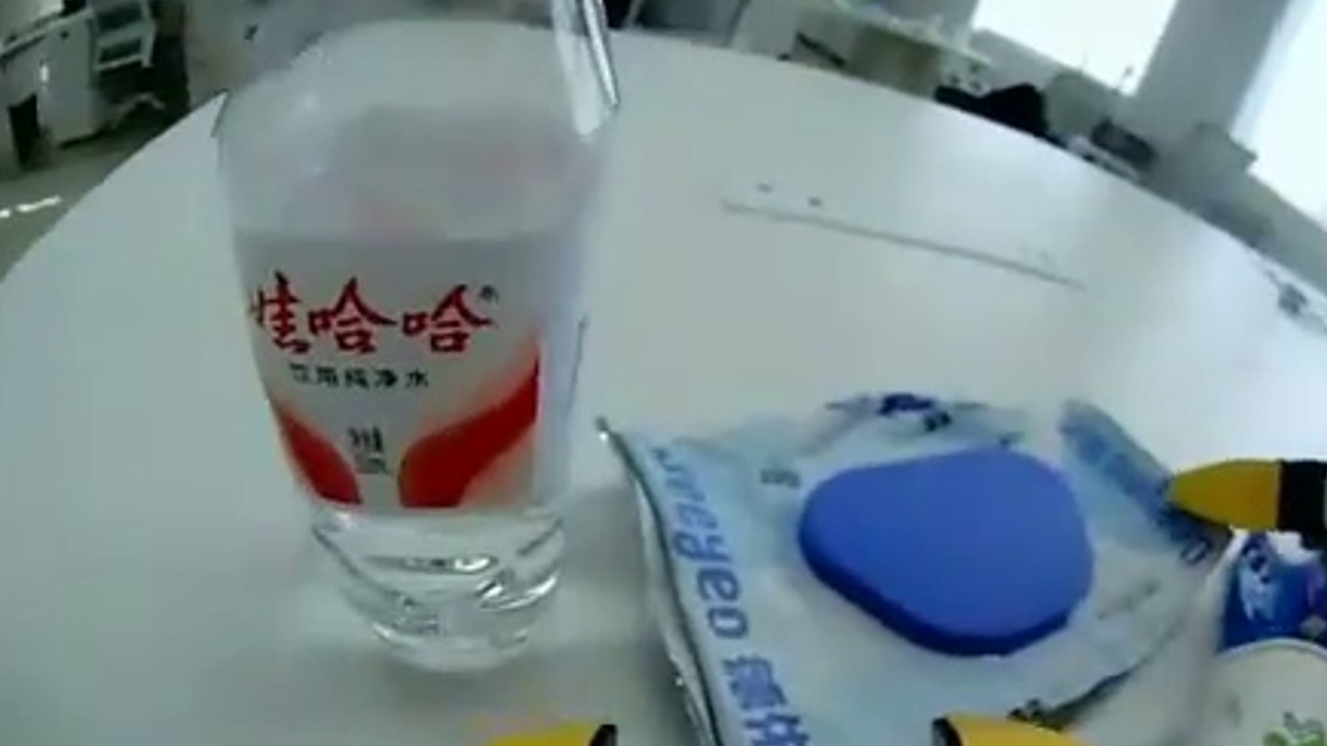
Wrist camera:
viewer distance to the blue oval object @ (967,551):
18.9 cm
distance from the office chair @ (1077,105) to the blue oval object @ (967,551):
293.6 cm
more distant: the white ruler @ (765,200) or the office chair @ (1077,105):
the office chair
